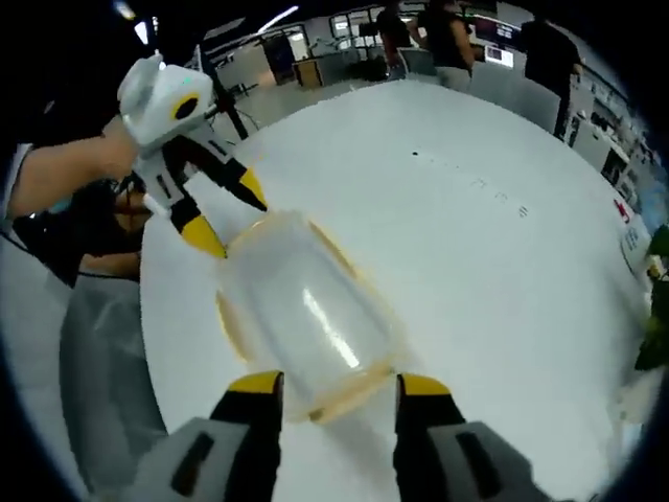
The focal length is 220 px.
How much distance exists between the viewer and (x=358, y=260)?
0.249m

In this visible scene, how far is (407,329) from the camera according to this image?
0.653ft

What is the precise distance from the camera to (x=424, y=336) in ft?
0.628

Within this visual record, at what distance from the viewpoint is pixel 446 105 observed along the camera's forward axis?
1.498ft

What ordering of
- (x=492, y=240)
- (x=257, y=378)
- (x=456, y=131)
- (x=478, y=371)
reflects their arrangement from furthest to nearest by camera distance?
(x=456, y=131) → (x=492, y=240) → (x=478, y=371) → (x=257, y=378)

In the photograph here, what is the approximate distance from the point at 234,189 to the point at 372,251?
0.556 feet

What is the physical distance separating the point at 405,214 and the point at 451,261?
0.087 metres

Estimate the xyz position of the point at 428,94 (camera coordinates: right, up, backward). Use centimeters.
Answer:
(31.0, 58.4, -52.2)

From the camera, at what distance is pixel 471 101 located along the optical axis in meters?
0.469

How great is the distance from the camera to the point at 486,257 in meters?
0.214

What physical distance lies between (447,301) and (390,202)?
0.154 metres

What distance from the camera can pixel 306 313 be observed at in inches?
9.06

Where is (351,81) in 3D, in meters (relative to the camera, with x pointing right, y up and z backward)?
(0.302, 3.643, -3.141)

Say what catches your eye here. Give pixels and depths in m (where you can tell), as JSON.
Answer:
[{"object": "container", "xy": [302, 314], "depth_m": 0.231}, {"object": "chair", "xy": [105, 356]}]

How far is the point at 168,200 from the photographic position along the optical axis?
0.141 m

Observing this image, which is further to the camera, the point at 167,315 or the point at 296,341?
the point at 167,315

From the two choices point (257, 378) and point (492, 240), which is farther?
point (492, 240)

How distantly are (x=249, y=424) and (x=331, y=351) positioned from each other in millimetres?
153
